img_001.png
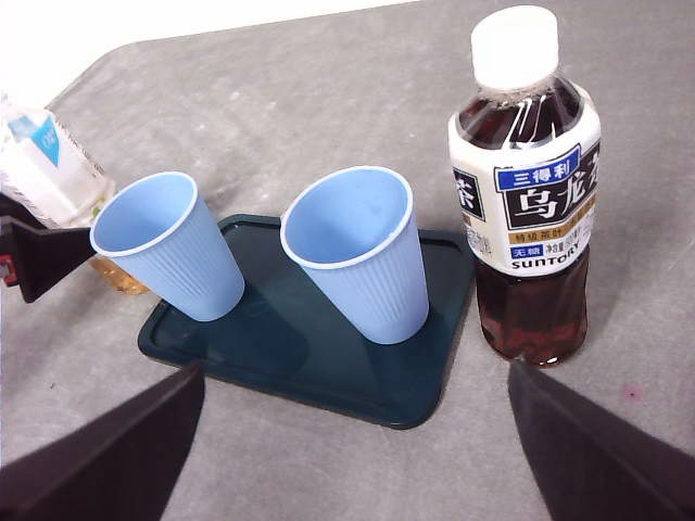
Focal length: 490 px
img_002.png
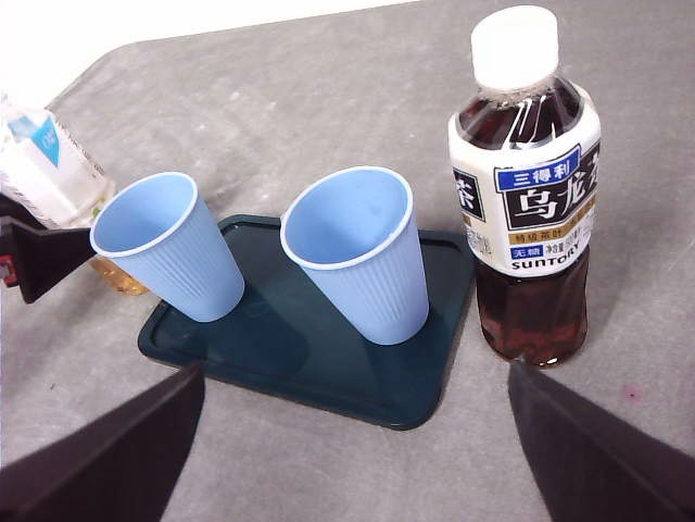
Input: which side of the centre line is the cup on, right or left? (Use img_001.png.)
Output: Left.
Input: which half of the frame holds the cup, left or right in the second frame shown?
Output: Left.
